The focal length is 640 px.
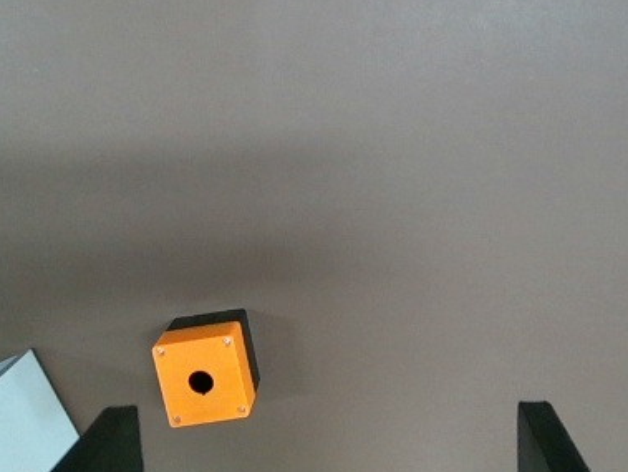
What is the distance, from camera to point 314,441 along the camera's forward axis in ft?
2.177

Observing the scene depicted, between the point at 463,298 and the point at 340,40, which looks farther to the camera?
the point at 463,298

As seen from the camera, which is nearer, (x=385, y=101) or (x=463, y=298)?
(x=385, y=101)

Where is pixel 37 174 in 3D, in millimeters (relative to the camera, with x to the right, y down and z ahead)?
(-253, -58, 609)

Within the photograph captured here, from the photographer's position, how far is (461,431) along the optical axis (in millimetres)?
647

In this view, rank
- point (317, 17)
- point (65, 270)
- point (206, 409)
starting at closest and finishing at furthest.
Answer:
point (317, 17) < point (206, 409) < point (65, 270)

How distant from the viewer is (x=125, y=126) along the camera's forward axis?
1.935ft

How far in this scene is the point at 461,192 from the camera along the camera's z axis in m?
0.580

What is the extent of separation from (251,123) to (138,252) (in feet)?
0.538

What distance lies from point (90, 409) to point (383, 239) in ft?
1.110

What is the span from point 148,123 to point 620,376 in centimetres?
51.1

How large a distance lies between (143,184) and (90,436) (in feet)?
1.585

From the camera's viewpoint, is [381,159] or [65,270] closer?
[381,159]

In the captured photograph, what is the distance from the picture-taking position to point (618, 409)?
627mm

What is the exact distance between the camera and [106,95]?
22.95 inches

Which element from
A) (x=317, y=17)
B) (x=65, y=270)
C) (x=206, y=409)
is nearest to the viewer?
(x=317, y=17)

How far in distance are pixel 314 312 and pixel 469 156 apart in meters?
0.208

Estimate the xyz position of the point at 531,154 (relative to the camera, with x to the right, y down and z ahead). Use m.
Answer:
(0.197, -0.074, 0.565)

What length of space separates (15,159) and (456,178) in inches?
15.91

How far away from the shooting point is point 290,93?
568 millimetres

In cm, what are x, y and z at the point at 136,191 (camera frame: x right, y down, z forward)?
(-16.2, -4.2, 60.5)

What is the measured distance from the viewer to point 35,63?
22.87 inches

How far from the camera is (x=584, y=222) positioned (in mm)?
577
